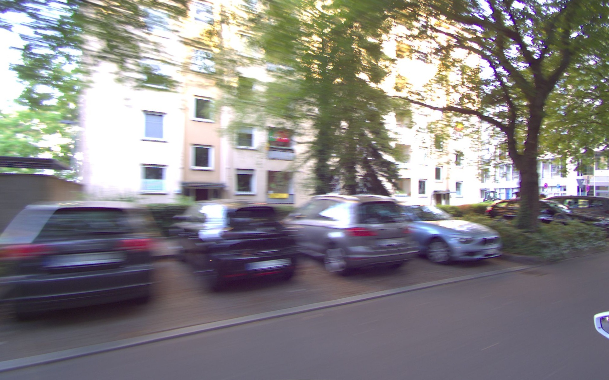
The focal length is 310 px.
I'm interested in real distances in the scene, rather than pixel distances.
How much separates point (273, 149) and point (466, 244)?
15.2 metres

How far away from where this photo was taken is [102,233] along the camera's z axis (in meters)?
3.80

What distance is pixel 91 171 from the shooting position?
51.1ft

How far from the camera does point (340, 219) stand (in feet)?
20.4

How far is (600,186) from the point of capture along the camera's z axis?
1392 inches

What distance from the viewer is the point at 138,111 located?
1678cm

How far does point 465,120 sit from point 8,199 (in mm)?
16121

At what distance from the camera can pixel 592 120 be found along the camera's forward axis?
16986mm

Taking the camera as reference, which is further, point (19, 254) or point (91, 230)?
point (19, 254)

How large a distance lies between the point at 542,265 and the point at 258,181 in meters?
15.6

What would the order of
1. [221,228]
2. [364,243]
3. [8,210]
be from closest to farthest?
[221,228] < [364,243] < [8,210]

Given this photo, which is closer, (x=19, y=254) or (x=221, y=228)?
(x=221, y=228)

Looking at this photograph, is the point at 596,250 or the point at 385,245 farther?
the point at 596,250

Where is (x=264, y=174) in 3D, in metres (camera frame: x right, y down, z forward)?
(-2.75, -1.08, 20.22)

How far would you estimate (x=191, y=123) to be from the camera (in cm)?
1822

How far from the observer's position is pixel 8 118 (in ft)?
79.3

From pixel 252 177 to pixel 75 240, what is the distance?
16.5 m

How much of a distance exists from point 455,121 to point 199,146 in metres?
15.6

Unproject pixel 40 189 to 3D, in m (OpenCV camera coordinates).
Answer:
(-6.98, -0.08, 8.19)

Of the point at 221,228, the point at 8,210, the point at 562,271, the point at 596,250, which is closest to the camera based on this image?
the point at 221,228

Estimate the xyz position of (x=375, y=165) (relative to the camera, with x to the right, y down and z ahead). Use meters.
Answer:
(3.84, -1.44, 17.54)

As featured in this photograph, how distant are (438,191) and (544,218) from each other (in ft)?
68.7

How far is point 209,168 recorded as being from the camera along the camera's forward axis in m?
18.8
